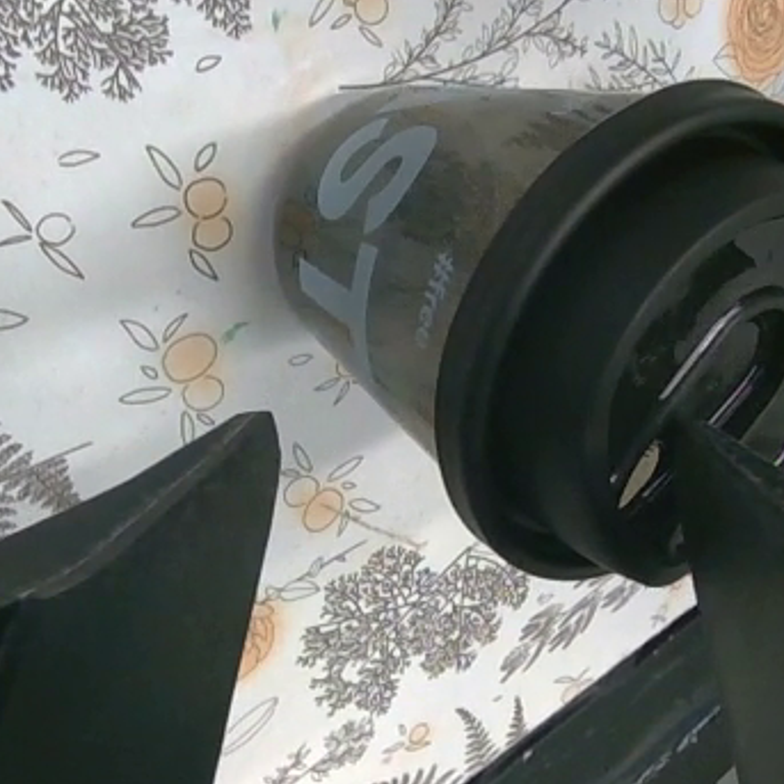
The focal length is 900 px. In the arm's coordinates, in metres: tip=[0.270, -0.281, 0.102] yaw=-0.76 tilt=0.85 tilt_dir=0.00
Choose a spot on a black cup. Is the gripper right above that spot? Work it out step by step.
Black cup: at (556, 275)
Spot straight below the gripper: (472, 438)
Gap right in the image ≈ 0.001 m
Gap up in the image ≈ 0.033 m
Image right, in the arm's axes = (cos(yaw), sin(yaw)) = (cos(-0.76), sin(-0.76)) = (0.725, -0.689)
Image up, in the arm's axes = (-sin(yaw), cos(yaw)) = (0.689, 0.725)
Move = gap right × image right + gap up × image up = 0.001 × (0.725, -0.689) + 0.033 × (0.689, 0.725) = (0.023, 0.023) m
New position = tip + move = (0.270, -0.281) + (0.023, 0.023) = (0.293, -0.258) m
Length of the move = √(0.023² + 0.023²) = 0.033 m
Lined up (within 0.02 m)? 0.033 ≥ 0.02, so no
